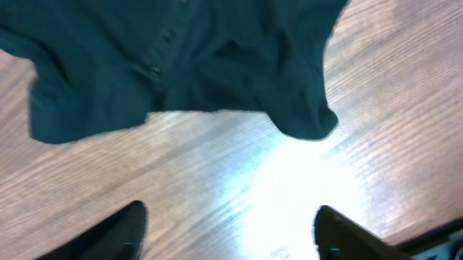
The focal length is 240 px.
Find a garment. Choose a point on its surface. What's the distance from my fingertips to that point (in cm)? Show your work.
Where the fingertips would meet: at (230, 213), depth ≈ 9.5 cm
Garment: at (134, 58), depth ≈ 25.2 cm
Ahead = object depth - fingertip depth = 25.2 - 9.5 = 15.7 cm
Right of the fingertips ≈ -10.5 cm
Down from the fingertips ≈ -11.2 cm
Distance = √(ahead² + right² + down²) = √(15.7² + (-10.5)² + (-11.2)²) = 22.0 cm
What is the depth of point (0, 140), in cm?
28.0
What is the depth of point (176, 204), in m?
0.316
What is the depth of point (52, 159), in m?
0.290
